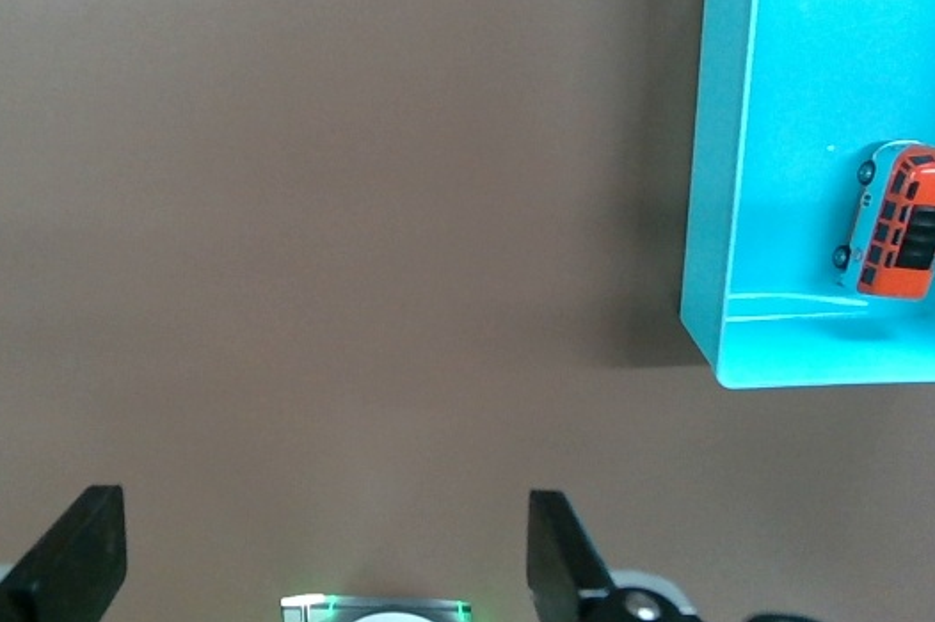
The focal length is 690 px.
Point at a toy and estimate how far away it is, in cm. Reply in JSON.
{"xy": [889, 256], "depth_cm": 53.6}
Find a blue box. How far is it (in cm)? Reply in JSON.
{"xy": [822, 34], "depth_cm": 53.5}
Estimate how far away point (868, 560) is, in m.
0.674
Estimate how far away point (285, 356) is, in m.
0.632
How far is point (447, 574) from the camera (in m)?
0.699
